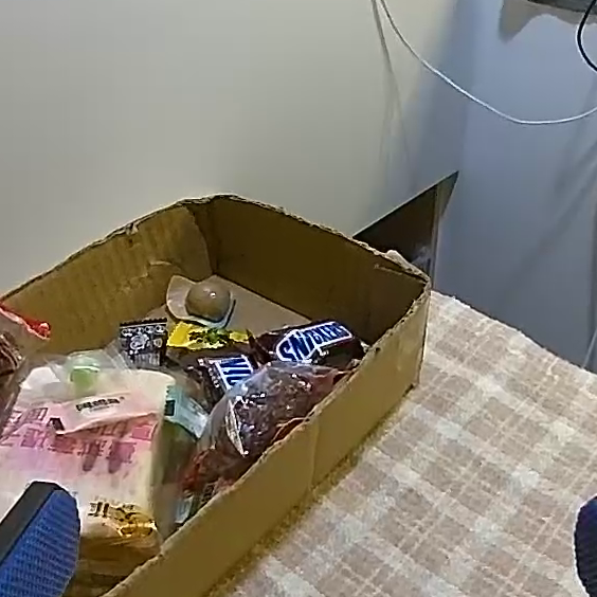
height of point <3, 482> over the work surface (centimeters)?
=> 4.1
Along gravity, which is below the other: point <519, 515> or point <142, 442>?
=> point <519, 515>
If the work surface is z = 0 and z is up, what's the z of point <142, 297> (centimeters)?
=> 1.6
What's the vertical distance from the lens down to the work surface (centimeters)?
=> 25.1
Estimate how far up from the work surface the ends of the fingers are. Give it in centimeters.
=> 14.2
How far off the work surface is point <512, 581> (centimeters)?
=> 0.0
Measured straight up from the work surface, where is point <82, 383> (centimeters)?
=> 4.4
